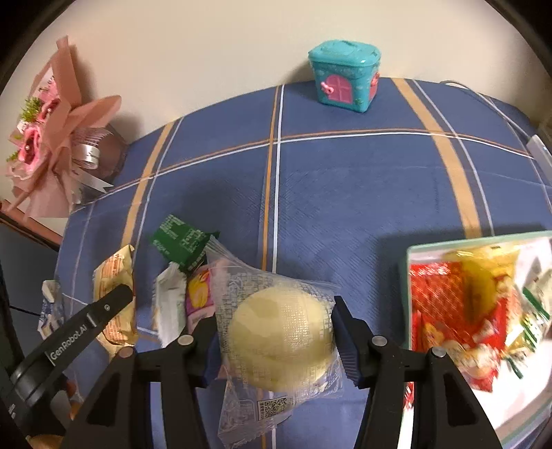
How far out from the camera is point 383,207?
178 mm

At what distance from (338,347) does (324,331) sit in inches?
0.43

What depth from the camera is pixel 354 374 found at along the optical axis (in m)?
0.07

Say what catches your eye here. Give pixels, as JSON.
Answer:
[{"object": "clear-wrapped yellow bun", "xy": [279, 337]}]

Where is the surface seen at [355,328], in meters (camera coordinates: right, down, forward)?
(0.033, 0.037, 0.083)

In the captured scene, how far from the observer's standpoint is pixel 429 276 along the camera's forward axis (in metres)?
0.14

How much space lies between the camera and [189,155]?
0.901 feet

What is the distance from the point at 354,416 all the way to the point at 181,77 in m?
0.51

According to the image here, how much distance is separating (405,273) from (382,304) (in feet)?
0.11

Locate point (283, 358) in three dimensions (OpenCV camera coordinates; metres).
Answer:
(0.002, 0.052, 0.086)

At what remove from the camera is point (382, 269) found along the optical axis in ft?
0.53

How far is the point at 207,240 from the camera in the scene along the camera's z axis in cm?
19.2

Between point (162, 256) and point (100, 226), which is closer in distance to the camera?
point (162, 256)

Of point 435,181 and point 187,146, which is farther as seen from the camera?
point 187,146

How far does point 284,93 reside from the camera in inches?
10.91

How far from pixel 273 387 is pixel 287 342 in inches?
0.98

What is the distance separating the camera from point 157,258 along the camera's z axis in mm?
226

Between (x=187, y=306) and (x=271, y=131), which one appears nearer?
(x=187, y=306)
